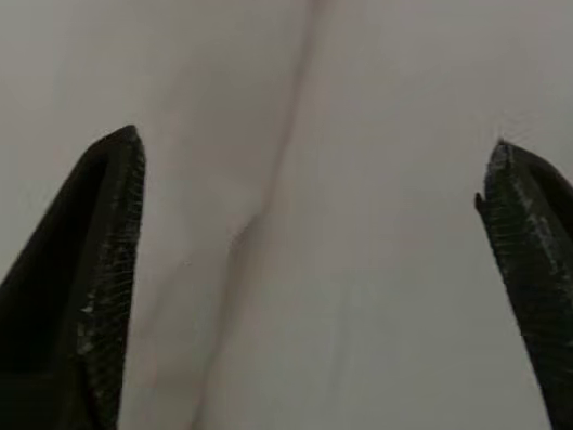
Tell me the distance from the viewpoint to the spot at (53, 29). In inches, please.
Around 7 in.
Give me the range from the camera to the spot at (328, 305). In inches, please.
I'd say 9 in.
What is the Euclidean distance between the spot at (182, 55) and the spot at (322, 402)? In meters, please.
Straight line: 0.12 m.
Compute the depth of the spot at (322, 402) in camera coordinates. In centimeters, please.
22 cm.
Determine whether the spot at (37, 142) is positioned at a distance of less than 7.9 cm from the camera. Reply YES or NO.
NO
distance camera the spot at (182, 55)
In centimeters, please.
It's about 19 cm away.
